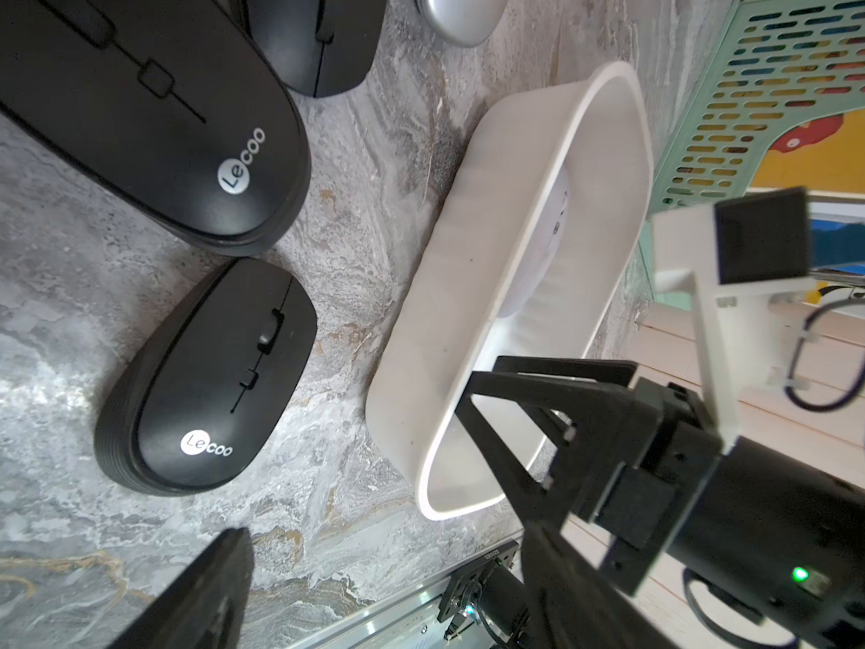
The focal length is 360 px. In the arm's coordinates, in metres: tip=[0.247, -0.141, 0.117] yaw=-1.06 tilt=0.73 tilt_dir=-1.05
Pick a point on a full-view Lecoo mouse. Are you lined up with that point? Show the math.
Full-view Lecoo mouse: pixel (195, 404)
Spot straight below the gripper: (260, 400)
Error right in the picture ≈ -0.022 m
Error up in the picture ≈ 0.009 m
Picture right, in the arm's axes = (cos(yaw), sin(yaw)) = (cos(-1.06), sin(-1.06)) = (0.489, -0.872)
Picture up, in the arm's axes = (-sin(yaw), cos(yaw)) = (0.872, 0.489)
Move = error right · picture right + error up · picture up = -0.022 · (0.489, -0.872) + 0.009 · (0.872, 0.489) = (-0.003, 0.024) m
Goal = tip + move = (0.247, -0.141) + (-0.003, 0.024) = (0.244, -0.117) m
Length of the move = √((-0.003)² + 0.024²) = 0.024 m
Lined up (within 0.02 m)? 0.024 ≥ 0.02, so no
